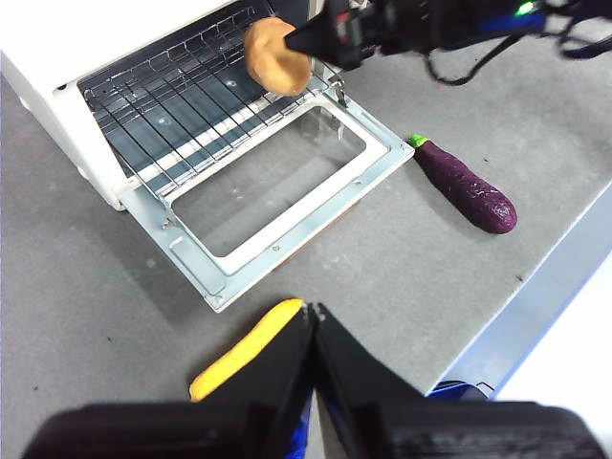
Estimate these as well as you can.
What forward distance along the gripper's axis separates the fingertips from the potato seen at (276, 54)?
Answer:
The potato seen at (276, 54) lies ahead of the gripper tips, along the gripper axis, by 369mm.
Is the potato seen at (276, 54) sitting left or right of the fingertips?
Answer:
Relative to the gripper, the potato seen at (276, 54) is on the left.
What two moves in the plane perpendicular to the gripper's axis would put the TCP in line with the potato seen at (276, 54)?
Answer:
The sideways and vertical offset from the gripper's axis to the potato seen at (276, 54) is 38mm left and 83mm up.
